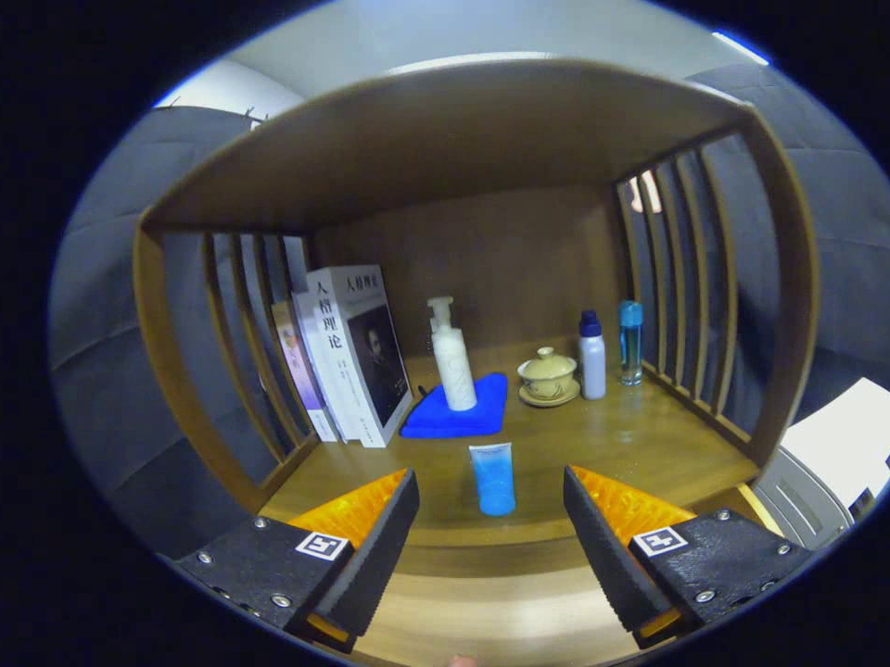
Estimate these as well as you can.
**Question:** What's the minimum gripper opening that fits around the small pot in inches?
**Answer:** 3 inches.

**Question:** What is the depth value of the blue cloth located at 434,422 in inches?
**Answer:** 15 inches.

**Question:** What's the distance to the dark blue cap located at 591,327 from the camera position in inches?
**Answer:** 15 inches.

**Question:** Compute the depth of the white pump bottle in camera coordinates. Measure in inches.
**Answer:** 15 inches.

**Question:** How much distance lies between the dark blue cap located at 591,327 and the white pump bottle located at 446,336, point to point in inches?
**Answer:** 7 inches.

